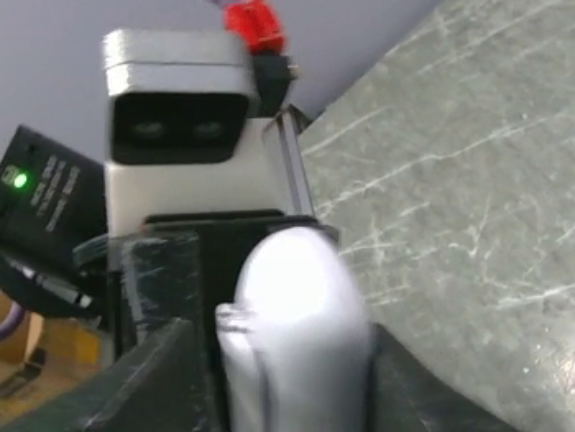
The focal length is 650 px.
Input: Estimate how far from the lens the surface at (570, 266) is. Answer in m. Digits only.
Output: 0.371
Input: How much distance separates the camera from the surface at (40, 266)? Answer in m. Digits only.
Output: 0.270
Input: depth from camera for the surface at (201, 358)
Answer in m. Digits only.
Output: 0.192
Input: Farther one, the surface at (55, 307) or the surface at (574, 25)?
Output: surface at (574, 25)
Input: The surface at (329, 373) closer than the surface at (242, 217)? Answer yes or no.
Output: yes
